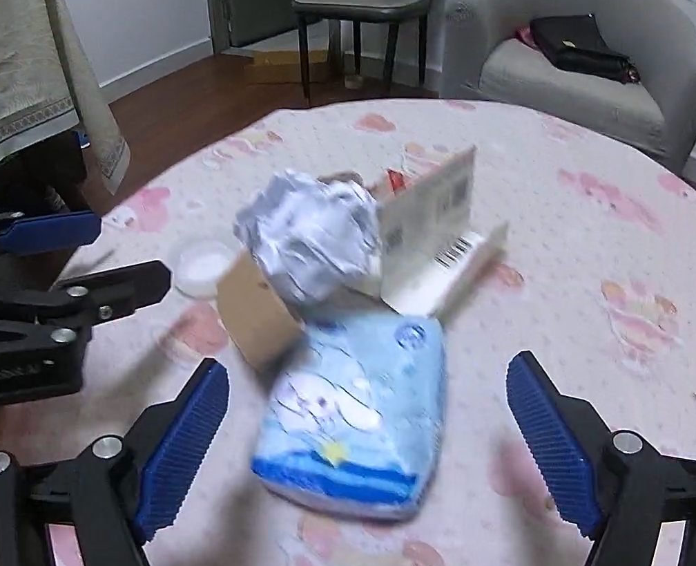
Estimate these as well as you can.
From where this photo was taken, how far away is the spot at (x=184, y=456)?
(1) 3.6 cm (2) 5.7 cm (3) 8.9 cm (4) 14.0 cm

(3) 8.9 cm

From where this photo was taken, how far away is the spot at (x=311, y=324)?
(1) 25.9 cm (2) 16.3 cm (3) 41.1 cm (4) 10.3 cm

(2) 16.3 cm

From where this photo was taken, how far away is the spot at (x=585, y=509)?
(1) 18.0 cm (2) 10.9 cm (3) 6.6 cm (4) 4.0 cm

(3) 6.6 cm

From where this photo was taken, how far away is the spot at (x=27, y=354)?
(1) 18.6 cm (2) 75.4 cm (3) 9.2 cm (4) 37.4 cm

(3) 9.2 cm

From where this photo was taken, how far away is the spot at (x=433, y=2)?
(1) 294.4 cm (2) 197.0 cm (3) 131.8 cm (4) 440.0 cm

(3) 131.8 cm

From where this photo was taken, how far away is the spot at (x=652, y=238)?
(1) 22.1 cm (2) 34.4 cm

(1) 22.1 cm

